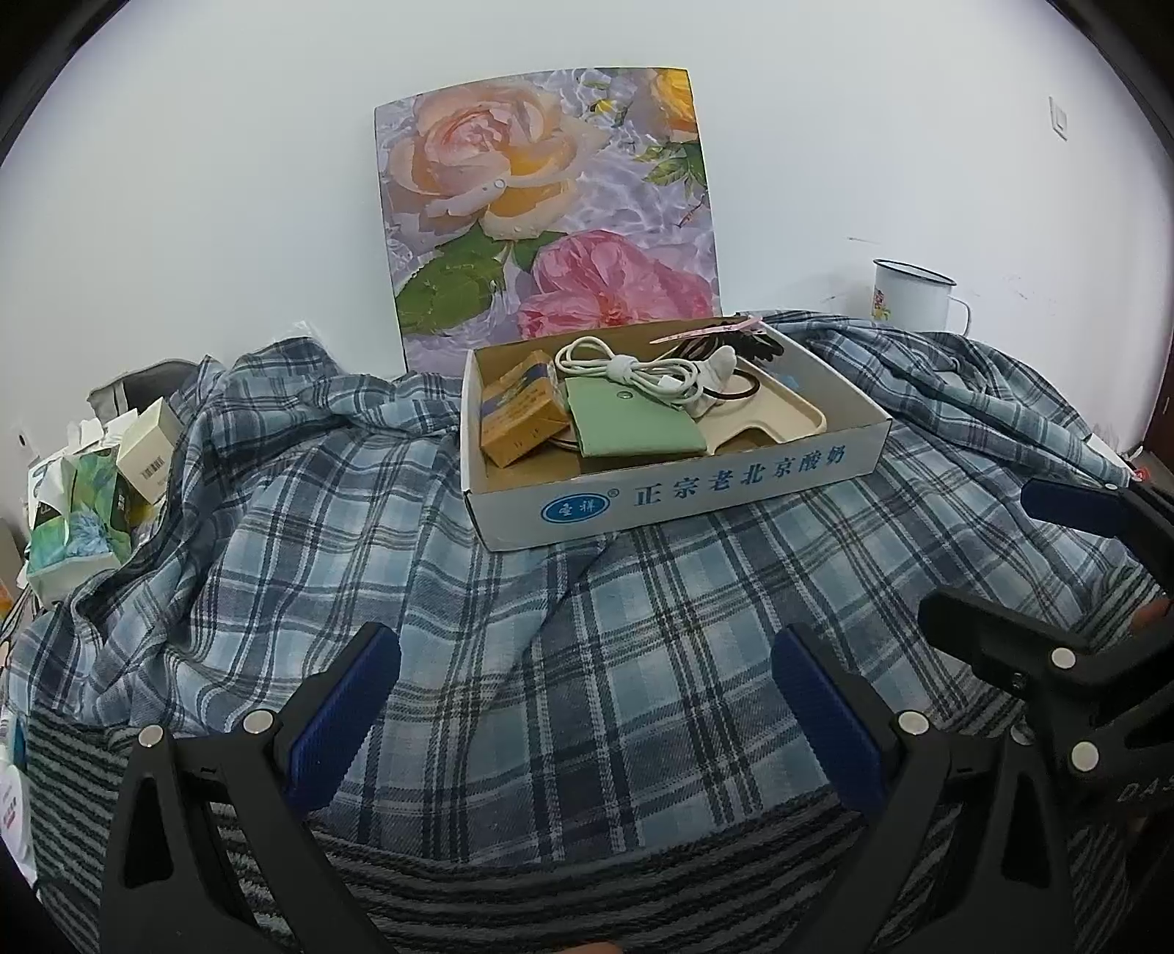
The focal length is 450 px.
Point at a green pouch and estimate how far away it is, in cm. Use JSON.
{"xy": [630, 430], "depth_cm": 24.6}
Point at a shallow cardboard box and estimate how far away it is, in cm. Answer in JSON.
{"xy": [690, 495], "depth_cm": 21.3}
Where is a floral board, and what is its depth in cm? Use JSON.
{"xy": [551, 213], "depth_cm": 33.4}
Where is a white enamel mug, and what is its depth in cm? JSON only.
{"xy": [914, 293], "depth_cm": 34.7}
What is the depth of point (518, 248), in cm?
34.4
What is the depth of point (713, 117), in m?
0.33
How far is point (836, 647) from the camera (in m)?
0.15
